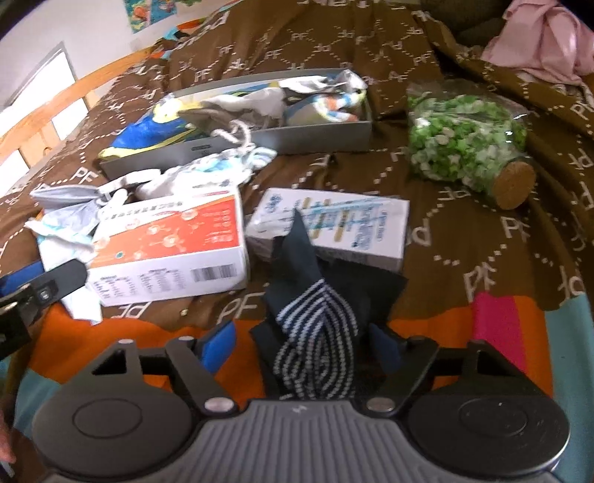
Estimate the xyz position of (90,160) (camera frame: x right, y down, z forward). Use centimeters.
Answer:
(-31.1, -14.4, 29.8)

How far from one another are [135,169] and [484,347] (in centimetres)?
38.5

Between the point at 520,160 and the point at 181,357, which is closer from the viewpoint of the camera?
the point at 181,357

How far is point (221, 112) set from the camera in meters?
0.29

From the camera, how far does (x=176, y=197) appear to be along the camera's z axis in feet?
0.70

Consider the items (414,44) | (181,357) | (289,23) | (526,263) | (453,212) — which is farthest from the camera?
(289,23)

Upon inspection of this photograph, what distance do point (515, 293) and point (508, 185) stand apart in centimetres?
8.9

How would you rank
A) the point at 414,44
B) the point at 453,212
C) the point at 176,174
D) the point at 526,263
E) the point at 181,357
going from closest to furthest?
the point at 181,357 < the point at 526,263 < the point at 453,212 < the point at 176,174 < the point at 414,44

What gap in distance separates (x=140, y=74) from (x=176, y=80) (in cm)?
27.2

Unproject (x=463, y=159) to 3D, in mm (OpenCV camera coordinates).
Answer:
(143, -87, 201)

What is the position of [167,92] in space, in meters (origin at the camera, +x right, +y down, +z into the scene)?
(-0.284, -0.353, 0.461)

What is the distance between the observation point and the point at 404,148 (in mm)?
253

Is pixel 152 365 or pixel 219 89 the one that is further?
pixel 219 89

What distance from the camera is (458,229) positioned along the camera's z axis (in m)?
0.18

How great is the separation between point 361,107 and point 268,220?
0.18 m

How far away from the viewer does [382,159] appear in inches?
9.90

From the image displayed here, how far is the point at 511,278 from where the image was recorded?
0.14 m

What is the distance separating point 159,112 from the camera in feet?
1.33

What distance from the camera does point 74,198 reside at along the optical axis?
0.19m

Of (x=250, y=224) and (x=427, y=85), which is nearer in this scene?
(x=250, y=224)

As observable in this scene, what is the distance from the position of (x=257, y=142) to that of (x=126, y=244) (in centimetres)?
16.7

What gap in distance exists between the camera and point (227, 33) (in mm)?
455

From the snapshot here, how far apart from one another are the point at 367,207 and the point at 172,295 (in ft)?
0.52
